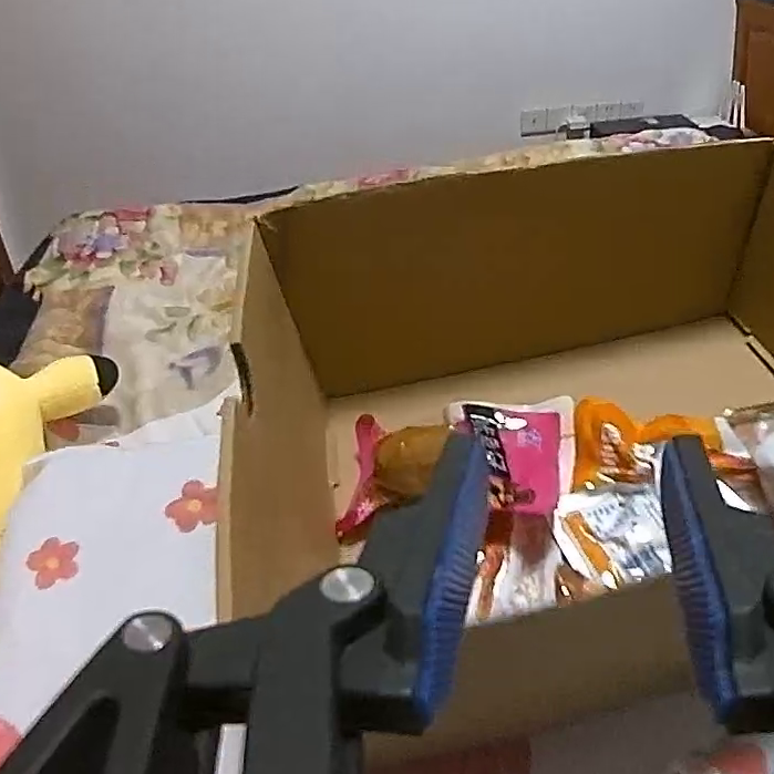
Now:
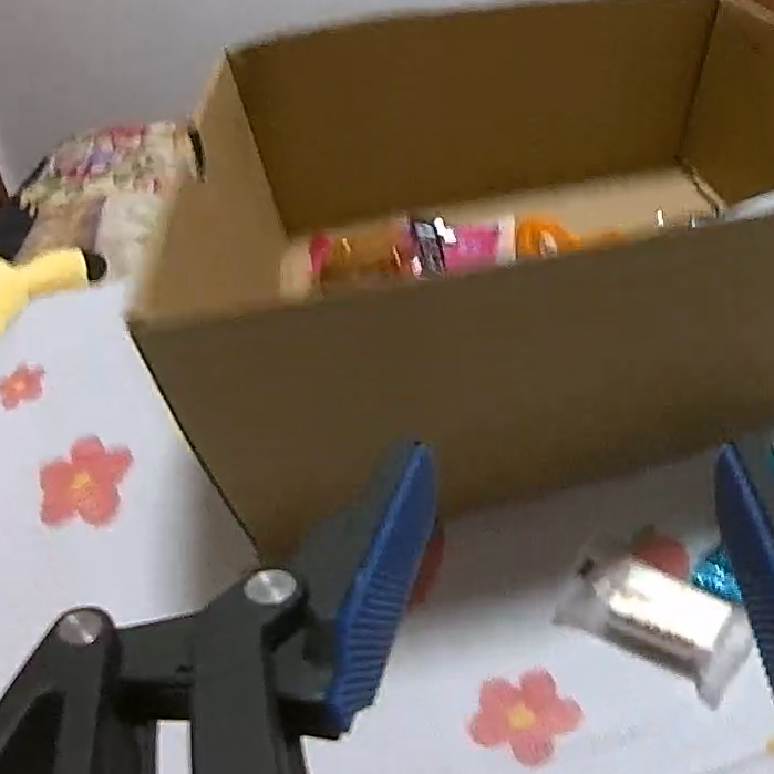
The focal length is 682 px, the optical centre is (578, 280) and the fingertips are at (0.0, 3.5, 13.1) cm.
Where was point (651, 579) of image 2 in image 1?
out of view
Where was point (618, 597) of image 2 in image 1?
out of view
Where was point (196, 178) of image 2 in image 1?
[244, 407]
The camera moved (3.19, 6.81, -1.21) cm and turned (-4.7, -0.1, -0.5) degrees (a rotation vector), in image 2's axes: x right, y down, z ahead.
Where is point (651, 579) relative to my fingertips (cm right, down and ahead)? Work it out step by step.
In image 1: out of view, so can't triangulate
Depth ≈ 21.9 cm
Right of the camera ≈ 2.5 cm
Down from the camera ≈ 10.3 cm
From the fingertips = (right, down, depth) - fingertips = (2.5, 10.3, 21.9) - (0.0, 3.5, 13.1) = (2.5, 6.8, 8.8) cm
Between the fingers? no
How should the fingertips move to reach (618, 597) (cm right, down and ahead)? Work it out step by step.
In image 1: out of view, so can't triangulate
Depth ≈ 21.5 cm
Right of the camera ≈ 1.4 cm
Down from the camera ≈ 10.8 cm
From the fingertips = (right, down, depth) - fingertips = (1.4, 10.8, 21.5) - (0.0, 3.5, 13.1) = (1.4, 7.3, 8.4) cm
Between the fingers? no
